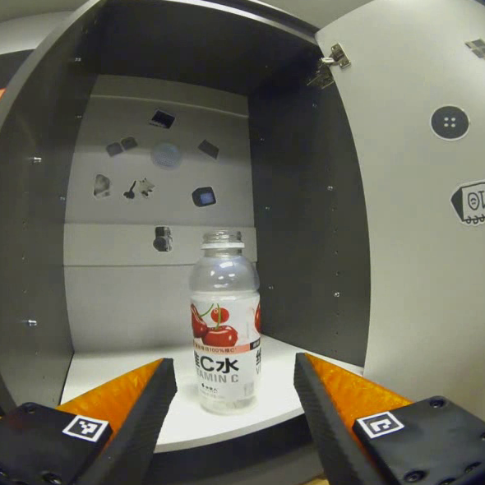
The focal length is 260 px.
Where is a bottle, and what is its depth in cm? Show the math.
Location: (223, 279)
Opposite edges: (192, 323), (260, 321)
Size in the image = sqrt((260 - 192)^2 + (323 - 321)^2) = 68 px
Physical size ≈ 6.1 cm
Depth = focal length * physical size / size in the image = 260 * 6.1 / 68 = 23.3 cm
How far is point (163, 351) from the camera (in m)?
0.414
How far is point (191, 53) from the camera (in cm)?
37.9
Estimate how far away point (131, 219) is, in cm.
44.4
